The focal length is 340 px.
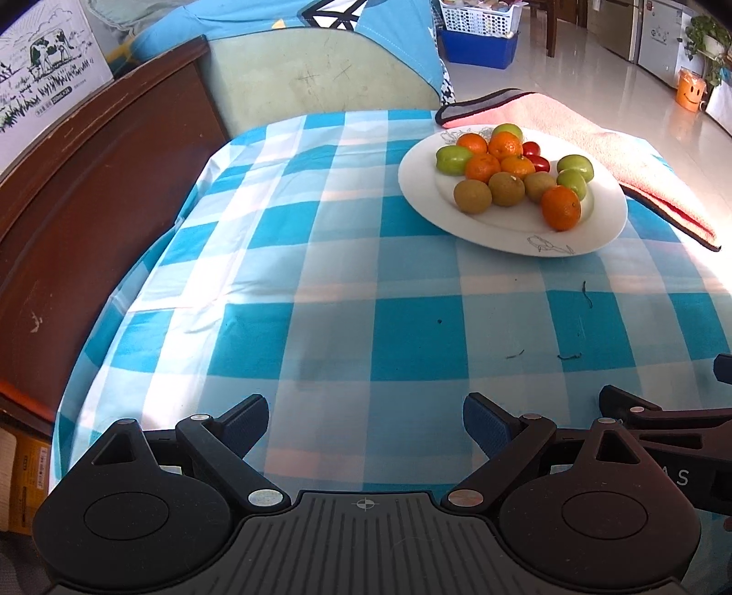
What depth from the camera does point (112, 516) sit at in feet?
0.145

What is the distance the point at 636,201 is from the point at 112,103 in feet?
1.669

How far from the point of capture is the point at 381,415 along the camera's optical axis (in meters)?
0.181

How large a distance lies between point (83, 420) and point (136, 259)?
17.0cm

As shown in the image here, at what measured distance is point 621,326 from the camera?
0.181m

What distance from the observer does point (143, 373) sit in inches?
8.78

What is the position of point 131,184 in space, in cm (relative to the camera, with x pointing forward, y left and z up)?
(26.8, 24.0, 13.4)

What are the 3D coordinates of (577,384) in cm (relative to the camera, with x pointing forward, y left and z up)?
(16.7, -12.1, -3.9)

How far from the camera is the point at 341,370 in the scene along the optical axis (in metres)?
0.200

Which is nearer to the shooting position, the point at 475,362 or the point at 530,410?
the point at 530,410

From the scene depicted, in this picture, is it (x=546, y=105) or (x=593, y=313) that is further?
(x=546, y=105)

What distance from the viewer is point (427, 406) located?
7.05 inches

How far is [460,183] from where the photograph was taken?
23.9 centimetres

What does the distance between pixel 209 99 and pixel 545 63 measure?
1.977m

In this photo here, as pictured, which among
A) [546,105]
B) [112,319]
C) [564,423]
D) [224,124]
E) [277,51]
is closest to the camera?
[564,423]

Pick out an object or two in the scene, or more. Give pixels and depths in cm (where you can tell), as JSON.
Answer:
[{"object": "white plate", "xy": [513, 229], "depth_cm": 23.0}, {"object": "dark wooden bedframe", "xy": [69, 220]}, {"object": "pink towel", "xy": [609, 156], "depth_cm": 24.9}]

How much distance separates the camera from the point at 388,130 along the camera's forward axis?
36.9 cm

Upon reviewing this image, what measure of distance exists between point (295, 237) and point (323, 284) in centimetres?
6.2
